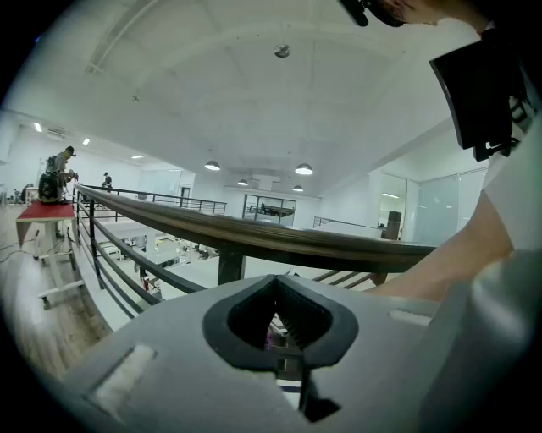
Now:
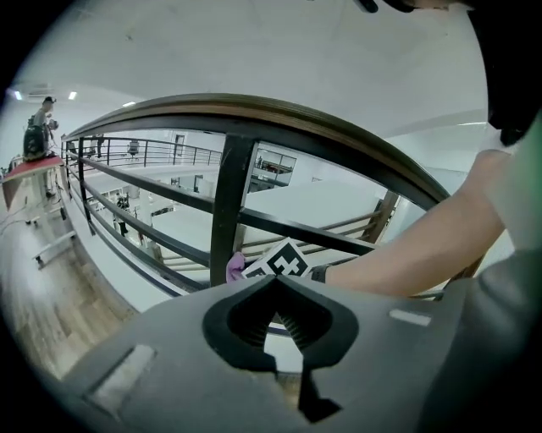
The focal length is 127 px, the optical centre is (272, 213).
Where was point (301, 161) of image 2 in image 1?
[301, 203]
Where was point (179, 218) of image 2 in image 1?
[186, 273]
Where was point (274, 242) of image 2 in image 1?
hidden
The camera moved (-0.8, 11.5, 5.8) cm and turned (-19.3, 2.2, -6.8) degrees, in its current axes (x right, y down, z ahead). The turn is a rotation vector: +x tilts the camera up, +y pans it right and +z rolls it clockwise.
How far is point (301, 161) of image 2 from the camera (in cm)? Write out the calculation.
Match in image 1: (301, 203)
Lens distortion: small
Corrected for the turn = (301, 203) rotated by (19.3, -2.2, 6.8) degrees = (302, 161)
Disparity in x = 302 − 301 = 1 px, too small to triangulate
Depth ≈ 717.0 cm
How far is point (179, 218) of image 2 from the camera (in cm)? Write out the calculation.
Match in image 1: (186, 273)
Lens distortion: too large to triangulate
Depth ≈ 214.8 cm
